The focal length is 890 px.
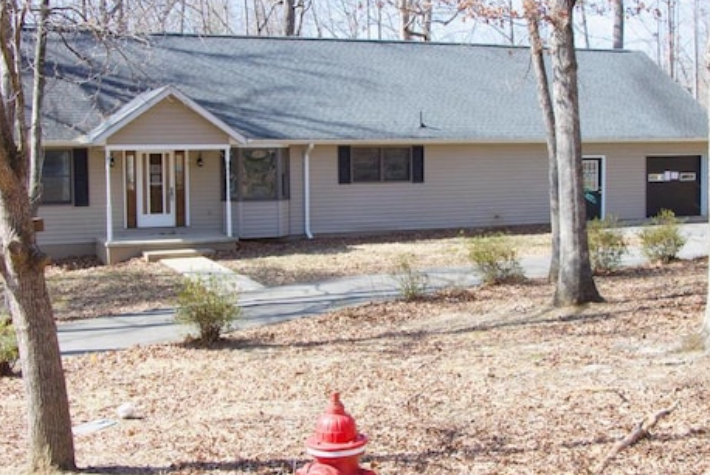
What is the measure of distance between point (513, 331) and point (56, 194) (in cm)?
1252

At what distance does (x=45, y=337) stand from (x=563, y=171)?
729 centimetres

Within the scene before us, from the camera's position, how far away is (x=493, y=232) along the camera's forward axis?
22265 millimetres

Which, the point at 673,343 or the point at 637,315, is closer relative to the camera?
the point at 673,343

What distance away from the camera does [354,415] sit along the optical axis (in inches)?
269

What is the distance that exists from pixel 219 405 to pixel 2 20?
349 centimetres

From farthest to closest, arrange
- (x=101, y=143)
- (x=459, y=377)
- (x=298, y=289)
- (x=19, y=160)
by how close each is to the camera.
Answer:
(x=101, y=143)
(x=298, y=289)
(x=459, y=377)
(x=19, y=160)

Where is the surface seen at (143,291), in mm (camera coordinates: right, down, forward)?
(-3494, 881, 14857)

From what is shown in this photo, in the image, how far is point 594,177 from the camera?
24165 mm

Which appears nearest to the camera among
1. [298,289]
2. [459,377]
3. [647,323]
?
[459,377]

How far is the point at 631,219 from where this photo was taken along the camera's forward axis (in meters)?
24.5

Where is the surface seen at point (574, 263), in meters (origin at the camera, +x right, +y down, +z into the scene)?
(2.73, 0.32, 11.10)

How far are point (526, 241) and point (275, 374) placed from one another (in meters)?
12.4

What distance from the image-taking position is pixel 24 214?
546cm

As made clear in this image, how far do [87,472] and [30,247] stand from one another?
146 cm

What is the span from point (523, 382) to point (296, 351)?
3.06 meters

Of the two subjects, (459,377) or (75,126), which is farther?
(75,126)

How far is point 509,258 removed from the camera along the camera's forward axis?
13680 millimetres

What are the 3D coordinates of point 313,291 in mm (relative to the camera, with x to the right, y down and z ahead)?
(-656, 853, 14335)

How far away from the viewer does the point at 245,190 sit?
2079 cm

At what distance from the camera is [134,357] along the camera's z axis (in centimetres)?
1002

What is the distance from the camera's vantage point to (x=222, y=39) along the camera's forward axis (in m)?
24.6
